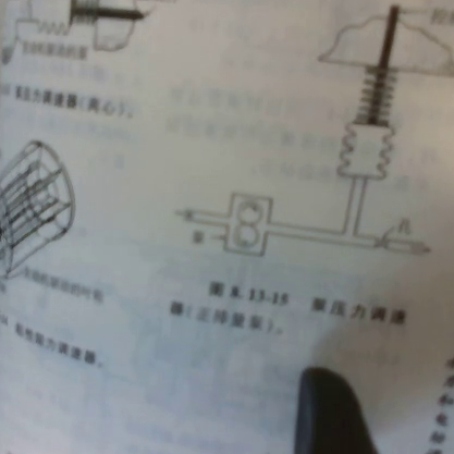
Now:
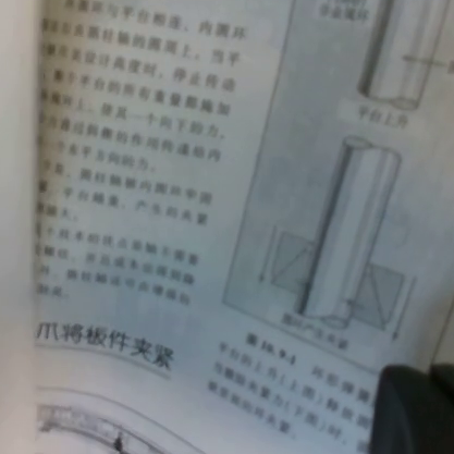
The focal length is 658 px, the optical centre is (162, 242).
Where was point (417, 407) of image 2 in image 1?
on the gripper
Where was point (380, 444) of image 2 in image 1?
on the gripper
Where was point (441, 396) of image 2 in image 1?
on the gripper
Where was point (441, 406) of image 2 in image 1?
on the gripper
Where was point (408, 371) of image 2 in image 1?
on the gripper
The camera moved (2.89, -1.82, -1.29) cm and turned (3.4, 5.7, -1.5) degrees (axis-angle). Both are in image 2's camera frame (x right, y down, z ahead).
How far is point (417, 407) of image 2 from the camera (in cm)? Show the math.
Match in image 1: it moves with the camera, so can't triangulate
Depth by eye ~ 10.0 cm
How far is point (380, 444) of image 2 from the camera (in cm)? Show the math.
Match in image 1: it moves with the camera, so can't triangulate
Depth by eye ~ 11.3 cm
